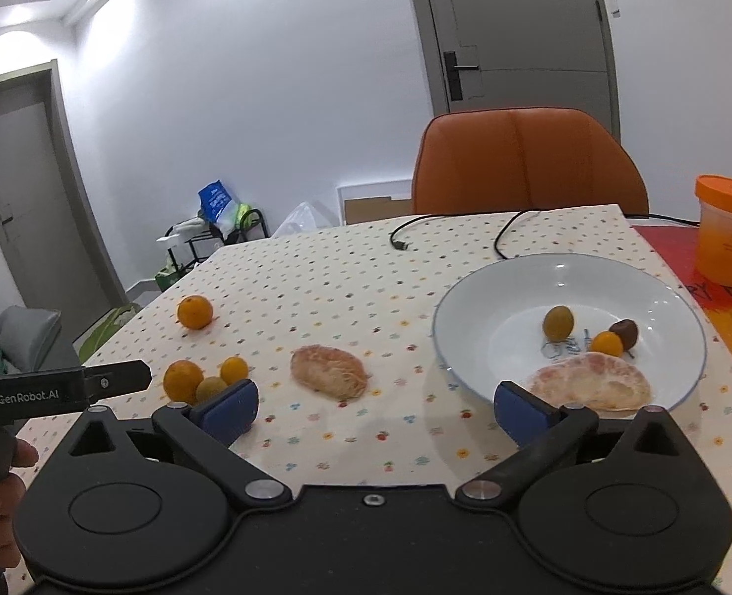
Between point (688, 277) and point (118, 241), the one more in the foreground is point (688, 277).
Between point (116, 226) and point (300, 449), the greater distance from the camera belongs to point (116, 226).
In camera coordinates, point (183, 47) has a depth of 1546 mm.
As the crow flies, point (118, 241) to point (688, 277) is 3077 mm.
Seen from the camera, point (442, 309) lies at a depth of 273 mm.
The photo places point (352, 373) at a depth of 268 mm.
